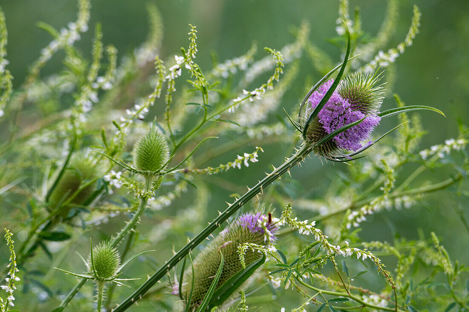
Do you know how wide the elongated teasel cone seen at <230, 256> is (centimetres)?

To fit around the elongated teasel cone seen at <230, 256>, the fingers should spread 3.3 cm.

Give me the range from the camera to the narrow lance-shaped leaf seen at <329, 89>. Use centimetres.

From the lens, the narrow lance-shaped leaf seen at <329, 89> is about 27.7 cm away.

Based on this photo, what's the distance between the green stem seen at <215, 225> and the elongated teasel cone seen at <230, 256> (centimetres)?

Taking depth into account, the green stem seen at <215, 225> and the elongated teasel cone seen at <230, 256> are 4.3 cm apart.

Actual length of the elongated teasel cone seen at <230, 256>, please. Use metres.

At its longest, the elongated teasel cone seen at <230, 256> measures roughly 0.072 m.

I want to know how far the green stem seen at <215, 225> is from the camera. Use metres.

The green stem seen at <215, 225> lies at roughly 0.292 m from the camera.

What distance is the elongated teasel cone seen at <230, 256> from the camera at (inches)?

Along the camera's viewing axis, the elongated teasel cone seen at <230, 256> is 12.8 in out.

